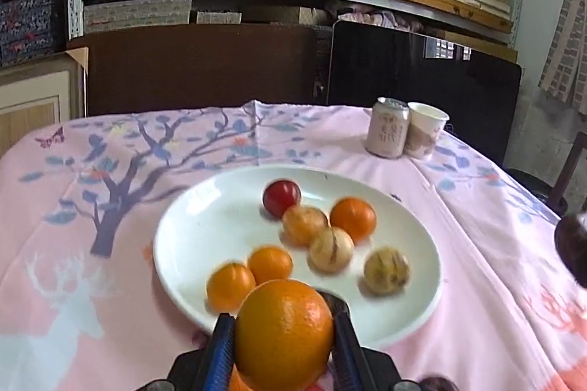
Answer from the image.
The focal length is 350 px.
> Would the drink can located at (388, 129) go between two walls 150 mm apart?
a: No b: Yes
b
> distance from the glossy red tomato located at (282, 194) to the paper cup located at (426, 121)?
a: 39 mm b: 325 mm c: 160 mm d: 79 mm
b
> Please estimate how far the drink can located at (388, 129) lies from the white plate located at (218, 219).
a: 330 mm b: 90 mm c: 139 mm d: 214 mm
a
